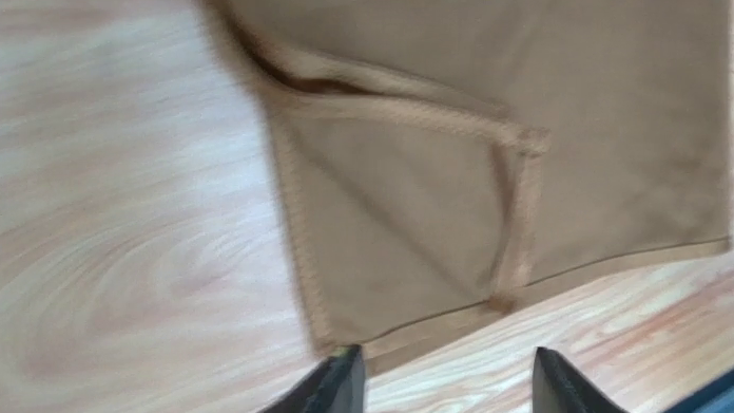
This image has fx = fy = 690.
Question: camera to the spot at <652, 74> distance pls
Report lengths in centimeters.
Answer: 32.4 centimeters

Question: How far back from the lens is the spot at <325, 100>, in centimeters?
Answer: 25.1 centimeters

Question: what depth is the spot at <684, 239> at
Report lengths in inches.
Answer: 14.2 inches

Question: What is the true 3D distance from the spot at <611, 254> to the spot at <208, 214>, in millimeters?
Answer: 203 millimeters

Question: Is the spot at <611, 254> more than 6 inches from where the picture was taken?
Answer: yes

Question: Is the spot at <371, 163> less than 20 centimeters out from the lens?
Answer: no

